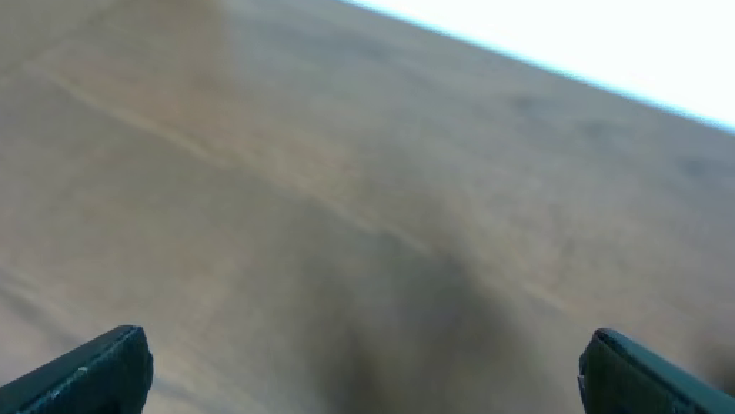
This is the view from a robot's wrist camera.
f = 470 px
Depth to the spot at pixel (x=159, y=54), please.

54.2 centimeters

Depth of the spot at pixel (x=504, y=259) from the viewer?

41.5 centimeters

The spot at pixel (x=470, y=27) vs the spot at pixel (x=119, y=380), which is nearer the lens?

The spot at pixel (x=119, y=380)

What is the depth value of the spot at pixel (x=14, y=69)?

50.3 centimeters

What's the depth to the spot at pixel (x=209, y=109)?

49.4 centimeters

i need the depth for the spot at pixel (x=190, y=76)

52.4 centimeters

